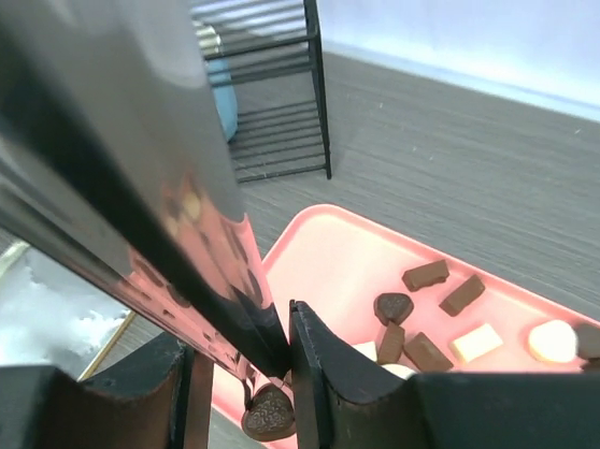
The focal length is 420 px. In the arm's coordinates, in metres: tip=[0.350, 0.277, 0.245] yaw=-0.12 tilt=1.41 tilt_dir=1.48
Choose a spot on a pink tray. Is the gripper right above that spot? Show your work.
Pink tray: pixel (333, 258)
Going straight down, the gripper lands at: (312, 420)
Error right in the image ≈ 0.030 m
Error up in the image ≈ 0.144 m
Image right, in the arm's axes = (cos(yaw), sin(yaw)) = (cos(-0.12), sin(-0.12)) = (0.993, -0.120)
Image up, in the arm's axes = (-sin(yaw), cos(yaw)) = (0.120, 0.993)
Move = error right × image right + error up × image up = 0.030 × (0.993, -0.120) + 0.144 × (0.120, 0.993) = (0.047, 0.139) m
Target = tip + move = (0.350, 0.277) + (0.047, 0.139) = (0.397, 0.416) m
Distance to move = √(0.047² + 0.139²) = 0.147 m
Lined up (within 0.02 m)? 0.147 ≥ 0.02, so no
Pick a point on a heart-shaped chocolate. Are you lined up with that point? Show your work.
Heart-shaped chocolate: pixel (394, 308)
Going straight down, the gripper lands at: (312, 420)
Error right in the image ≈ 0.076 m
Error up in the image ≈ 0.084 m
Image right, in the arm's axes = (cos(yaw), sin(yaw)) = (cos(-0.12), sin(-0.12)) = (0.993, -0.120)
Image up, in the arm's axes = (-sin(yaw), cos(yaw)) = (0.120, 0.993)
Move = error right × image right + error up × image up = 0.076 × (0.993, -0.120) + 0.084 × (0.120, 0.993) = (0.086, 0.074) m
Target = tip + move = (0.350, 0.277) + (0.086, 0.074) = (0.436, 0.351) m
Distance to move = √(0.086² + 0.074²) = 0.113 m
Lined up (within 0.02 m)? 0.113 ≥ 0.02, so no
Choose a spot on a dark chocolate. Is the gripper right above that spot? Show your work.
Dark chocolate: pixel (470, 290)
Going straight down, the gripper lands at: (312, 420)
Error right in the image ≈ 0.139 m
Error up in the image ≈ 0.093 m
Image right, in the arm's axes = (cos(yaw), sin(yaw)) = (cos(-0.12), sin(-0.12)) = (0.993, -0.120)
Image up, in the arm's axes = (-sin(yaw), cos(yaw)) = (0.120, 0.993)
Move = error right × image right + error up × image up = 0.139 × (0.993, -0.120) + 0.093 × (0.120, 0.993) = (0.149, 0.076) m
Target = tip + move = (0.350, 0.277) + (0.149, 0.076) = (0.499, 0.353) m
Distance to move = √(0.149² + 0.076²) = 0.167 m
Lined up (within 0.02 m)? 0.167 ≥ 0.02, so no
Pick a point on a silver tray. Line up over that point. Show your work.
Silver tray: pixel (28, 312)
Going straight down, the gripper lands at: (312, 420)
Error right in the image ≈ -0.291 m
Error up in the image ≈ 0.114 m
Image right, in the arm's axes = (cos(yaw), sin(yaw)) = (cos(-0.12), sin(-0.12)) = (0.993, -0.120)
Image up, in the arm's axes = (-sin(yaw), cos(yaw)) = (0.120, 0.993)
Move = error right × image right + error up × image up = -0.291 × (0.993, -0.120) + 0.114 × (0.120, 0.993) = (-0.275, 0.148) m
Target = tip + move = (0.350, 0.277) + (-0.275, 0.148) = (0.075, 0.425) m
Distance to move = √((-0.275)² + 0.148²) = 0.312 m
Lined up before moving (within 0.02 m)? 0.312 ≥ 0.02, so no
